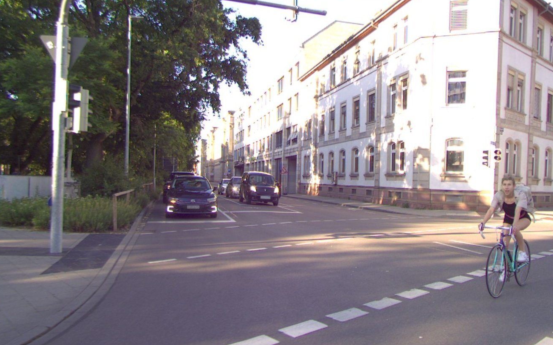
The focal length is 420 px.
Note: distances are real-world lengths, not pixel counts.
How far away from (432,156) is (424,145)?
2.38 ft

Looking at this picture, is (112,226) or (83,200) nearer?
(112,226)

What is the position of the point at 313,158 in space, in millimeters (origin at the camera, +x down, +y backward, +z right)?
(-1359, -41034, 3690)

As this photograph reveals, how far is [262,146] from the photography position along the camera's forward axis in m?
66.0

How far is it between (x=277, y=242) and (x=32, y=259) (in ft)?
15.7

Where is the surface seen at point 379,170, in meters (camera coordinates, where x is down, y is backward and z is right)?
(-0.12, -27.88, 6.87)

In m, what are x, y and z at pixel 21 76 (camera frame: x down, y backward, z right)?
(-2.71, -12.36, -7.42)

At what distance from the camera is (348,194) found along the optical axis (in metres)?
33.2

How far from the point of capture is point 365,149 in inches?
1206

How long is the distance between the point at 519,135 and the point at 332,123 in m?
16.6

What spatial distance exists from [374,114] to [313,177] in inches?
493

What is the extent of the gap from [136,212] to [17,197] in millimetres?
4257

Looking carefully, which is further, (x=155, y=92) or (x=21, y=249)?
(x=155, y=92)

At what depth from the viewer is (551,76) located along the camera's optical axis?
27.2 m

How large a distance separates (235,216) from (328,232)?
16.4 feet

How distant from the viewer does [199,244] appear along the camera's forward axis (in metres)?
9.01

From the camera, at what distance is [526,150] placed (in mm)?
24509

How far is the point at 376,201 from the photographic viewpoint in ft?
92.0

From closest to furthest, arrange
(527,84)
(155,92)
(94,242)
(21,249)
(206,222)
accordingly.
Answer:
(21,249) < (94,242) < (206,222) < (527,84) < (155,92)

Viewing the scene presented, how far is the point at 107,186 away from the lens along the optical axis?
1458 cm

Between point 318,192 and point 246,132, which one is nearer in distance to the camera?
point 318,192

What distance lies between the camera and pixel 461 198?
22585mm

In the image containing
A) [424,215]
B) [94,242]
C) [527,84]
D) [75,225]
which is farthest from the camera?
[527,84]
